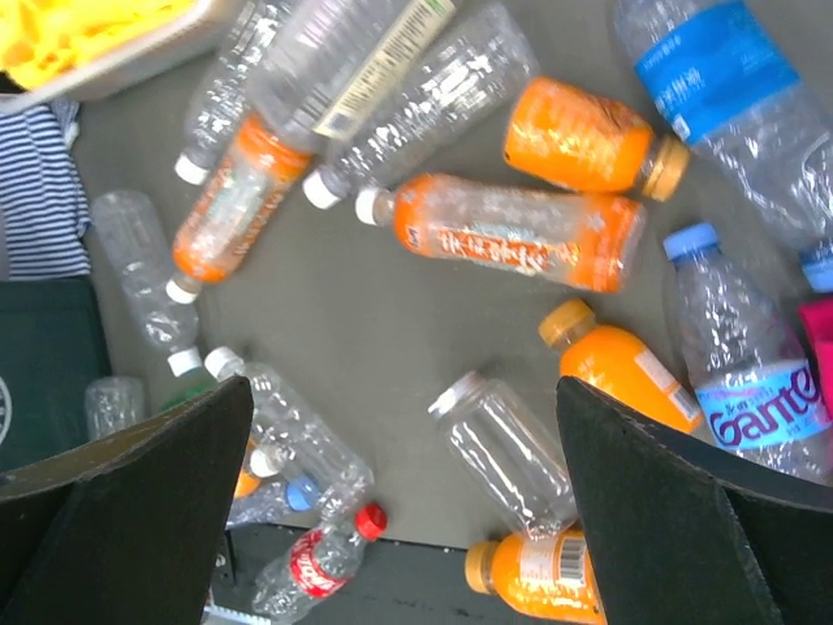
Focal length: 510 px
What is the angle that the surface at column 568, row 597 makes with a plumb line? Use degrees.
83 deg
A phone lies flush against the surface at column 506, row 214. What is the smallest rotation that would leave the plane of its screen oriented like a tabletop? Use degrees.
19 deg
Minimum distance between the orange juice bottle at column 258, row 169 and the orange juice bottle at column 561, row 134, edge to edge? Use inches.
7.2 in
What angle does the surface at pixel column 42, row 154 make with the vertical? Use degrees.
85 deg
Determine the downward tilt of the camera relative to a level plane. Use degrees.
63 deg
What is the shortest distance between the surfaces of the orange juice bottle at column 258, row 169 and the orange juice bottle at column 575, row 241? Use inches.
2.6 in
